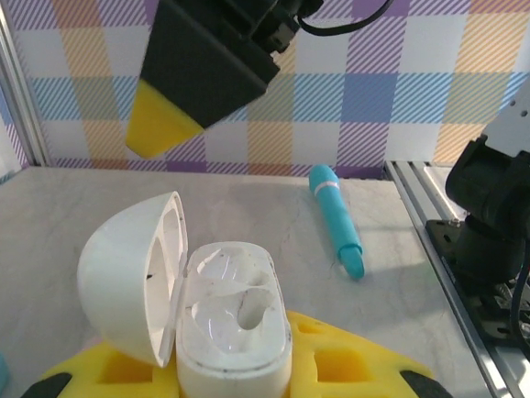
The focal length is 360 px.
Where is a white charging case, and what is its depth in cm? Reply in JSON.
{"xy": [216, 304], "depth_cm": 7.0}
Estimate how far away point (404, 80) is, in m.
0.615
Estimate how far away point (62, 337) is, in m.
0.360
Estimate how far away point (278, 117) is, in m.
0.684
